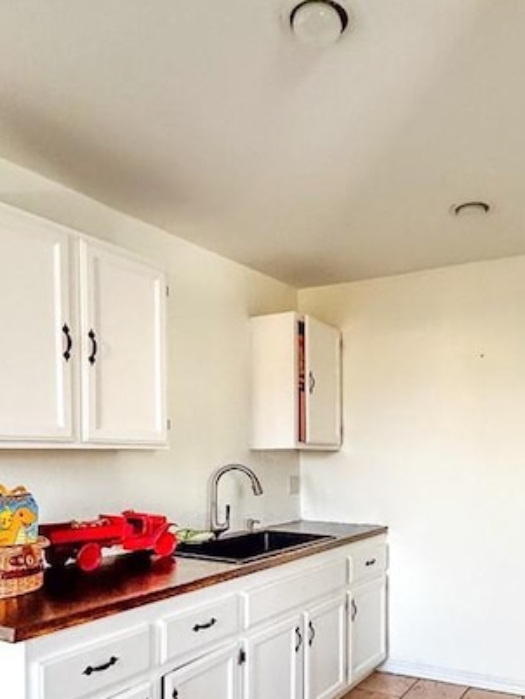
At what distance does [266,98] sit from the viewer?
2010 millimetres

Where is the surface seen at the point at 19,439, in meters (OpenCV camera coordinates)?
(-0.75, 0.31, 2.04)

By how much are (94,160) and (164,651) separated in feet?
5.70

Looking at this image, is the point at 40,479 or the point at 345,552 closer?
the point at 40,479

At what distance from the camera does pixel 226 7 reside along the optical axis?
167 centimetres

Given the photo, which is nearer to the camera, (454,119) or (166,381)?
(454,119)

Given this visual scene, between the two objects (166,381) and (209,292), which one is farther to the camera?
(209,292)

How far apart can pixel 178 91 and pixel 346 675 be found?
258cm

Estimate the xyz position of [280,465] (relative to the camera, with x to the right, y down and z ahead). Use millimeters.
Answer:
(121, 719, 3648)

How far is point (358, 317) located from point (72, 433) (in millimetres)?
2025

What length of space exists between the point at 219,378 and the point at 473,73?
1920mm

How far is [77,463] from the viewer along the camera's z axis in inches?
99.3

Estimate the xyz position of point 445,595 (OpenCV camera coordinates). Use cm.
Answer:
(102, 137, 312)

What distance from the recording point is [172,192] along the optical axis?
2712mm

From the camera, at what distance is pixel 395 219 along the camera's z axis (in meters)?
2.87

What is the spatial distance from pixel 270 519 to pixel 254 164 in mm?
1939

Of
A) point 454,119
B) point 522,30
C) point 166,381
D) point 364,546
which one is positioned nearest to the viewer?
point 522,30

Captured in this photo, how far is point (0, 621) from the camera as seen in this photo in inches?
61.8

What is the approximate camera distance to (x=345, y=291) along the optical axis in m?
3.82

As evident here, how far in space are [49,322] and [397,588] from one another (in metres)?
2.34

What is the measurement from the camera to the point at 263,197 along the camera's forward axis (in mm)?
2713

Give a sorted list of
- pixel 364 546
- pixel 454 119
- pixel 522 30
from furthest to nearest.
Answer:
pixel 364 546 → pixel 454 119 → pixel 522 30

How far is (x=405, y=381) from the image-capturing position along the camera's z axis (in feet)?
11.5
